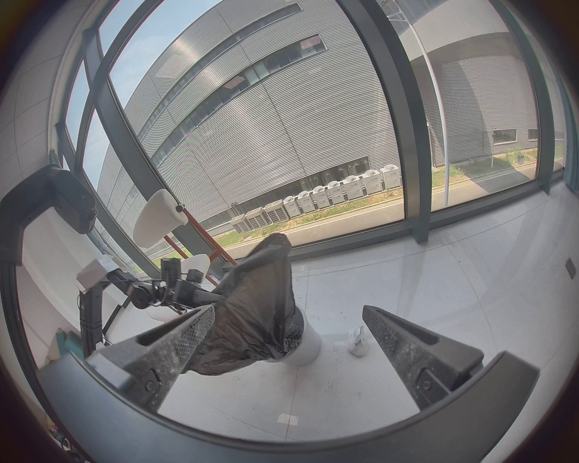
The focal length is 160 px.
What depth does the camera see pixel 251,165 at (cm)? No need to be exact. Around 78 cm.
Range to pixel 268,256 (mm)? 302 mm.
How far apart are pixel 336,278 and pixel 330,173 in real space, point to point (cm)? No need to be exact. Straight line: 55 cm.
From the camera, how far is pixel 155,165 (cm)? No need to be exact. It's roughly 86 cm from the lens.
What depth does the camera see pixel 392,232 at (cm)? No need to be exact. About 78 cm.
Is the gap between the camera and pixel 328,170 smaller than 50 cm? no
